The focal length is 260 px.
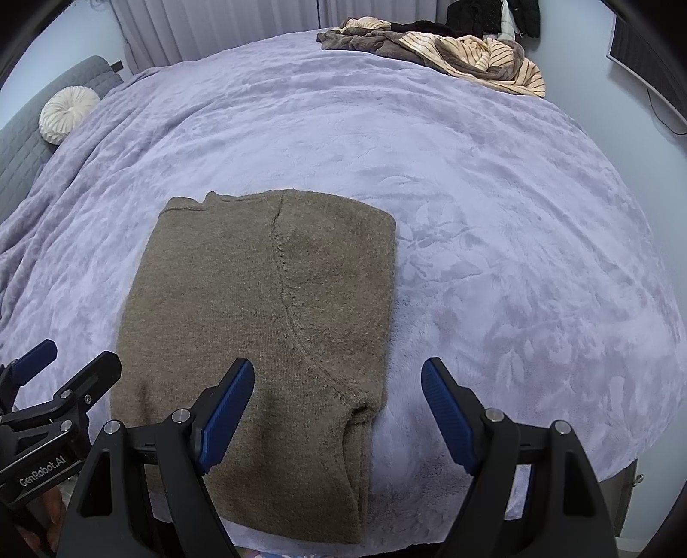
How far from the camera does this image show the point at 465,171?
0.928 feet

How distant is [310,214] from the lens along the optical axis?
0.212 meters

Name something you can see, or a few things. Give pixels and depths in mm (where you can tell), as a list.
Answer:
- olive-brown knit sweater [266,326]: 163 mm
- lilac bedspread [493,222]: 237 mm
- round white cushion [66,113]

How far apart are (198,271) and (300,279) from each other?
0.275ft

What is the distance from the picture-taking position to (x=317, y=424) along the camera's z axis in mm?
135

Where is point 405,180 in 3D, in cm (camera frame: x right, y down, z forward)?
(7.9, -13.0, 27.8)

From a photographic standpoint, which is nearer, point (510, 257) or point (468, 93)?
point (510, 257)

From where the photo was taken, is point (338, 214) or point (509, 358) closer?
point (509, 358)

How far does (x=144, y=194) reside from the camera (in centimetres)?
33.2

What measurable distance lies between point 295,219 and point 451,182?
0.195 meters

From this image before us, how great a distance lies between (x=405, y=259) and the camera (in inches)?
8.70

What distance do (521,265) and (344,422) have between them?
212 mm

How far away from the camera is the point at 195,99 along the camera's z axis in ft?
1.683

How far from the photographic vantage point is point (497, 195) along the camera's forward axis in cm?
26.0

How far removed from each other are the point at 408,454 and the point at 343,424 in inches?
2.18

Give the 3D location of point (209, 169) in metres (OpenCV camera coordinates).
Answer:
(-0.193, -0.188, 0.336)

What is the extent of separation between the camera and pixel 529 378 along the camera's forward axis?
0.156 m
